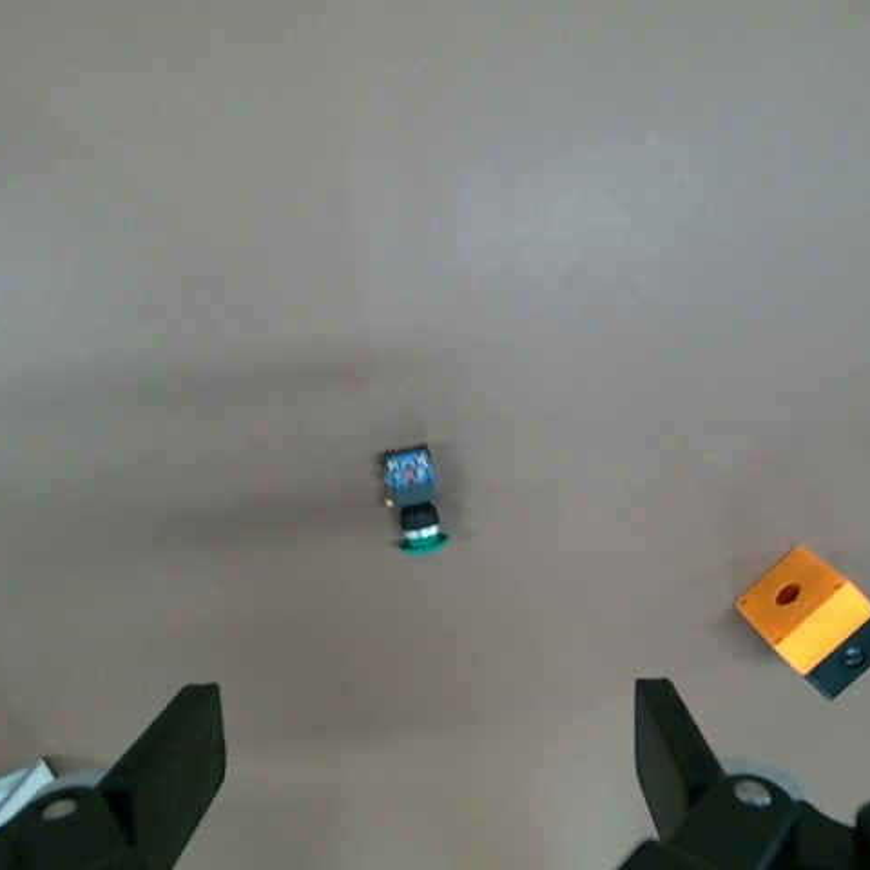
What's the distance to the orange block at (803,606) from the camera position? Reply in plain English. The orange block at (803,606) sits 50.8 cm from the camera.
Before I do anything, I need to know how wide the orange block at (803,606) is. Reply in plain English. The true width of the orange block at (803,606) is 7.0 cm.
